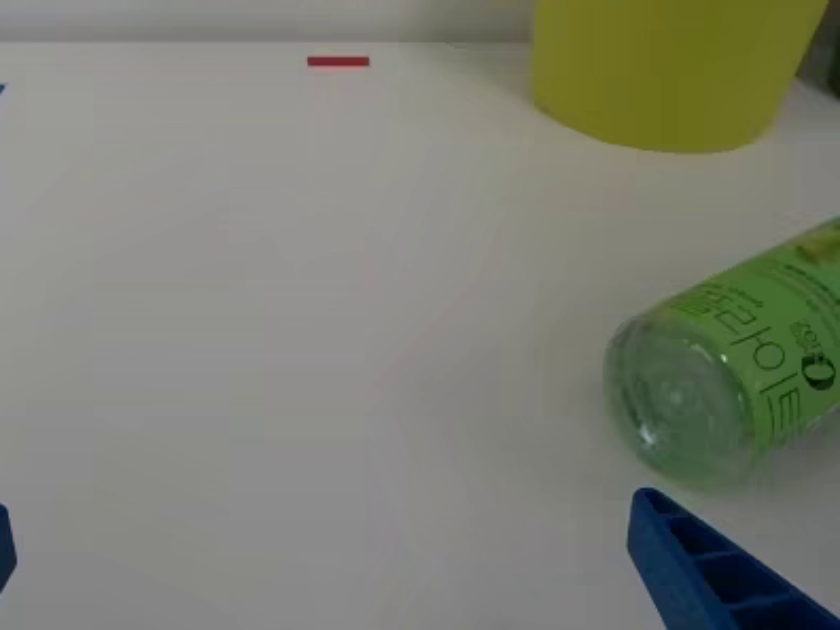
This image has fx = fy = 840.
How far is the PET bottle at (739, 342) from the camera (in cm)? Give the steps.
True size ~ 6.1 cm
Opposite edges: (707, 278), (788, 439)
Size in pixels = sqrt((788 - 707)**2 + (439 - 278)**2) = 180 px
Distance from the camera = focal length * true size / size in pixels = 840 * 6.1 / 180 = 28.5 cm
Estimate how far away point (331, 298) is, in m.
0.38
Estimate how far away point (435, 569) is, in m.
0.27
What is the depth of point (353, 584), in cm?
26.5
